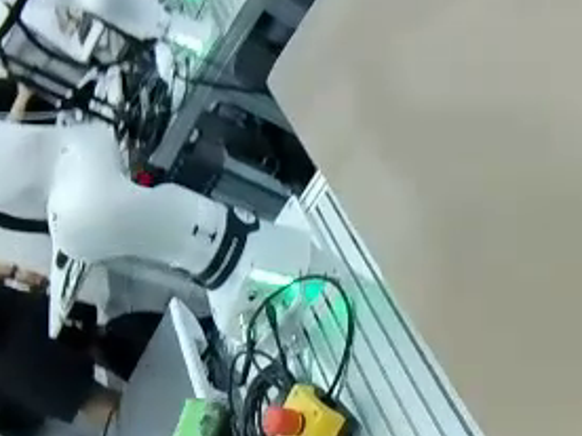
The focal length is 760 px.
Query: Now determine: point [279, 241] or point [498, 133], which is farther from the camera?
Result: Comparing point [279, 241] with point [498, 133], the object at greater depth is point [279, 241].
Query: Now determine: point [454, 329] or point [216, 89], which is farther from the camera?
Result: Comparing point [454, 329] with point [216, 89], the object at greater depth is point [216, 89].
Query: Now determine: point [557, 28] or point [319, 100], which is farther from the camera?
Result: Comparing point [557, 28] with point [319, 100], the object at greater depth is point [319, 100].
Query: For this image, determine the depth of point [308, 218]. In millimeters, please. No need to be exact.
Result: The distance between the lens and point [308, 218] is 1234 mm.
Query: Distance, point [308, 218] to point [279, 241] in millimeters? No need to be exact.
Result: The estimated distance from point [279, 241] to point [308, 218] is 109 mm.
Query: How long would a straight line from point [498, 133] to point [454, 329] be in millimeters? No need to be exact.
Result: The distance from point [498, 133] to point [454, 329] is 187 mm.
